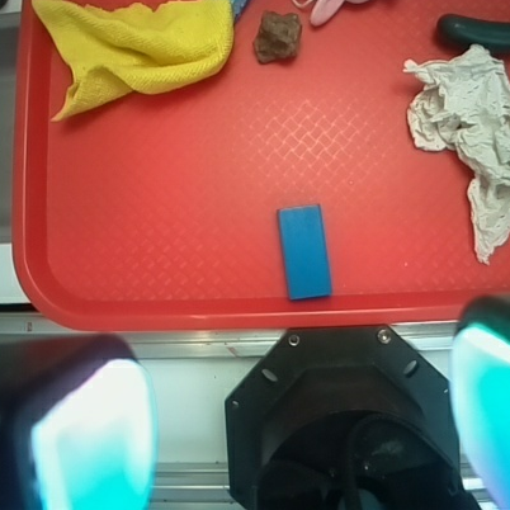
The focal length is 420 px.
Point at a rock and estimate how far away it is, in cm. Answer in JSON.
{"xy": [278, 37], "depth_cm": 27.9}
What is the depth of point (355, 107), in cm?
29.0
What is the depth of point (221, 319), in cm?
26.6
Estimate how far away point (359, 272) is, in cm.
28.2
